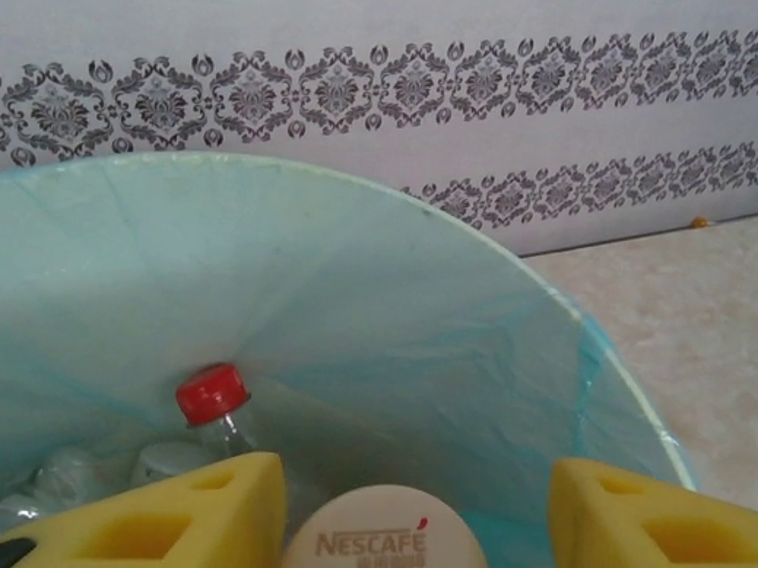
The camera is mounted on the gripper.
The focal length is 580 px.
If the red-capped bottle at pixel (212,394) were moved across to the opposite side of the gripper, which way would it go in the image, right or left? Right.
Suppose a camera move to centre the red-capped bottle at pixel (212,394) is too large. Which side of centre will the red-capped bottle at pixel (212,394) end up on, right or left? Right.
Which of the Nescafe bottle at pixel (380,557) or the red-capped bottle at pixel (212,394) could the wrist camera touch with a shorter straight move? The Nescafe bottle.
